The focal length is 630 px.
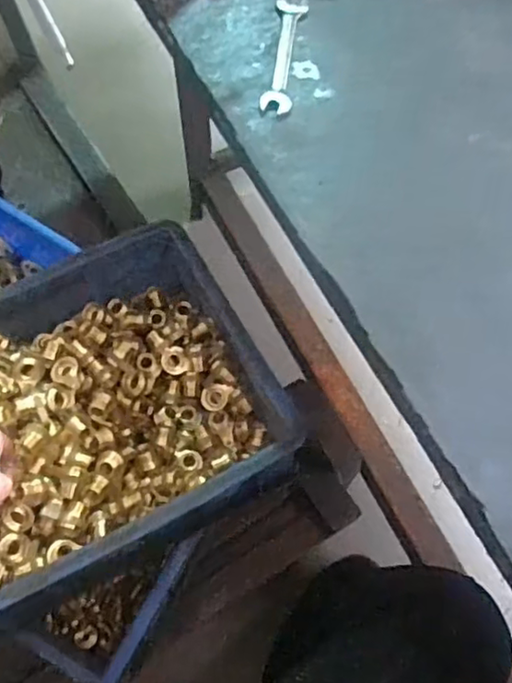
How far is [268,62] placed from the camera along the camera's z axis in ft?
1.921

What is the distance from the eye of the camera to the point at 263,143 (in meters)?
0.541

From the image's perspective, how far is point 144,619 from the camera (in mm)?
662

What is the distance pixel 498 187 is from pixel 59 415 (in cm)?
47.5

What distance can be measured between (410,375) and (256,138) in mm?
241

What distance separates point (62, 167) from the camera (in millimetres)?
1124

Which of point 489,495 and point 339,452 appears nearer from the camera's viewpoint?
point 489,495

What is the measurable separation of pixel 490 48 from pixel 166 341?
434 mm

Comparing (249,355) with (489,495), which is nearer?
(489,495)

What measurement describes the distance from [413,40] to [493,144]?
13.4 cm

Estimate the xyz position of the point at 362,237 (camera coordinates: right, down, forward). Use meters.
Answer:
(0.084, -0.083, 0.509)

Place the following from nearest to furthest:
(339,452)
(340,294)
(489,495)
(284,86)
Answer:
(489,495), (340,294), (284,86), (339,452)

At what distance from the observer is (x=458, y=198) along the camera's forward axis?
52.7 cm

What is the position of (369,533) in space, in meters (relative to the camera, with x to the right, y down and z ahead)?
(0.166, 0.281, 0.913)

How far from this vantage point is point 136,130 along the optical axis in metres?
1.629

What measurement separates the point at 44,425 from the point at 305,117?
390 millimetres

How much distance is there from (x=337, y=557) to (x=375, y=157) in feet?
1.998

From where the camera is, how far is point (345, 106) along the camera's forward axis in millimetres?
560

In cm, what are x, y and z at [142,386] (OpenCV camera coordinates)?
(-12.8, 5.0, 70.5)

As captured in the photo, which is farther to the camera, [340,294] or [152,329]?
[152,329]

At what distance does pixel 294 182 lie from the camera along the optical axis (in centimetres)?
52.4

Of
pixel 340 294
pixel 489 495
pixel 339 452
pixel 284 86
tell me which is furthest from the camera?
pixel 339 452

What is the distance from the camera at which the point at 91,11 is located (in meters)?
1.464
